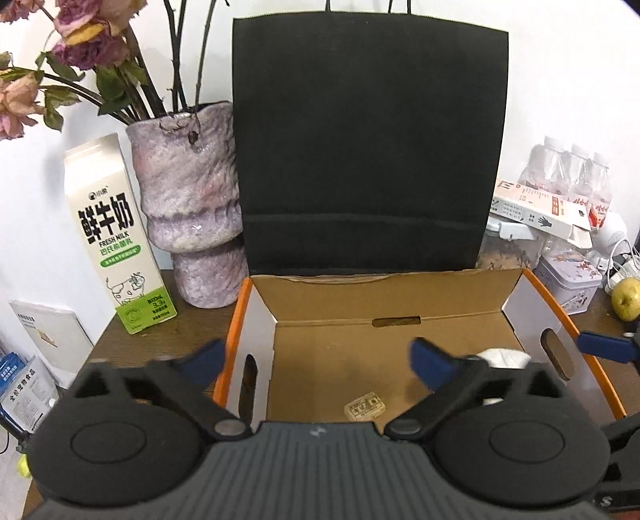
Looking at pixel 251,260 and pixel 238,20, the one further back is pixel 251,260.
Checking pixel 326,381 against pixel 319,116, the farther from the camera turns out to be pixel 326,381.
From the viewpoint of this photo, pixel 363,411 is 23.8 centimeters away.
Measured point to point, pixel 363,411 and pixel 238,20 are 36.7 centimeters apart.
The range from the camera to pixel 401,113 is 22.7 centimeters.
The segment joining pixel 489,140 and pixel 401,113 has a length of 8.6 centimeters.
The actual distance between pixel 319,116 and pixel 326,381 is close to 24.4 centimeters.
